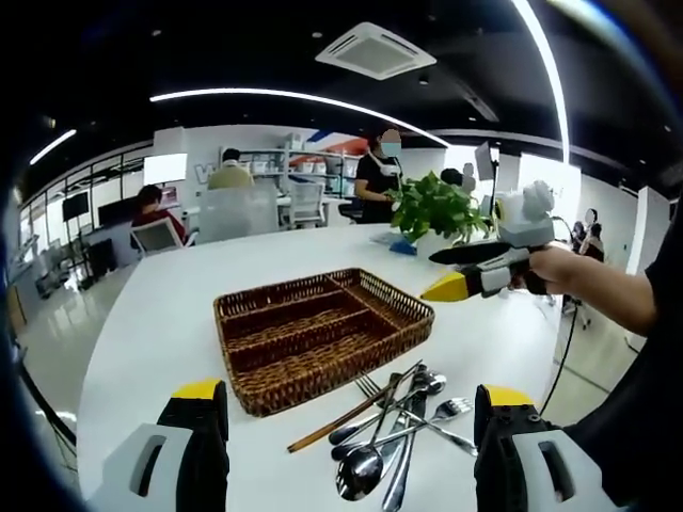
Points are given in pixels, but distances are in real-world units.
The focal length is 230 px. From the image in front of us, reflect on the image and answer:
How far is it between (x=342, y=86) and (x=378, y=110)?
3.980 feet

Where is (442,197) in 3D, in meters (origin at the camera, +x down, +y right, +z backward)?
(-0.254, 0.296, -0.678)

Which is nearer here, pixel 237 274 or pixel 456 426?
pixel 456 426

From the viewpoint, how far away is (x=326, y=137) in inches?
164.57

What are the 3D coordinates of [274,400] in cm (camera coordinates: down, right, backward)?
(14.9, -9.3, -22.5)

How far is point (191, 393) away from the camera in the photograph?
0.065 metres

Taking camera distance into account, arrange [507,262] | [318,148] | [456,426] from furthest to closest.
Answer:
[318,148] → [456,426] → [507,262]

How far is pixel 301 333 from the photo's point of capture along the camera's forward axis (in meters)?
0.329

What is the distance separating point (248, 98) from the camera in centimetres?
290.9

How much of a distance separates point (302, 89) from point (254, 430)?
13.992 ft

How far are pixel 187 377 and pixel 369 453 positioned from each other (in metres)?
0.278

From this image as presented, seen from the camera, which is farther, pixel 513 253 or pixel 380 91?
pixel 380 91

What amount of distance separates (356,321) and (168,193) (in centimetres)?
447.5

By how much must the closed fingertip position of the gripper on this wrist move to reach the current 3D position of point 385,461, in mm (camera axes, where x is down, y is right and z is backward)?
(155, 38, -58)

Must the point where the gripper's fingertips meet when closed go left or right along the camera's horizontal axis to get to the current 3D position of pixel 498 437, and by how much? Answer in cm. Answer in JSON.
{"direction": "right", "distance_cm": 5.6}

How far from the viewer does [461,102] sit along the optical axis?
2.966m

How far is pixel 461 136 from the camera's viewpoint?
4.318 meters

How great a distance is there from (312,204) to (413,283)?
8.161ft

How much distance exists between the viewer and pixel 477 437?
6.8cm

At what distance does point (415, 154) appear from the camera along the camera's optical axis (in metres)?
5.372

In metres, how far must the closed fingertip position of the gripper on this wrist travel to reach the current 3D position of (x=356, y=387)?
0.191

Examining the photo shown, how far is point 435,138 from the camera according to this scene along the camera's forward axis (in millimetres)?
4617

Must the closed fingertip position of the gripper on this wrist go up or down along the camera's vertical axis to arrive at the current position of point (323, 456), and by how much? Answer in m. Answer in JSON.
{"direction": "down", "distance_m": 0.148}

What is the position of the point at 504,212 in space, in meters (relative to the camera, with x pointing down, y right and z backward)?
(-0.069, 0.170, -0.206)

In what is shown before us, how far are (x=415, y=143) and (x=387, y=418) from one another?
648.7cm

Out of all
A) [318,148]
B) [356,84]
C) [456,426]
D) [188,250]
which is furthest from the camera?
[318,148]

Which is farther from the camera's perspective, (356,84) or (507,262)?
(356,84)
